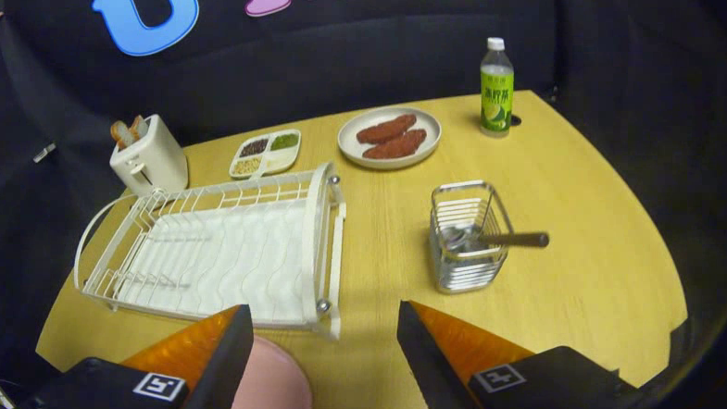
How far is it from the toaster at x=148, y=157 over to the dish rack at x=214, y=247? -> 27.0 centimeters.
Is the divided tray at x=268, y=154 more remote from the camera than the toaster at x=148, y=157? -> Yes.
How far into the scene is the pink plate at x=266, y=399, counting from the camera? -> 25.4 centimeters.
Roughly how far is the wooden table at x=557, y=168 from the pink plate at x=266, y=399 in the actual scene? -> 57.4 centimeters.
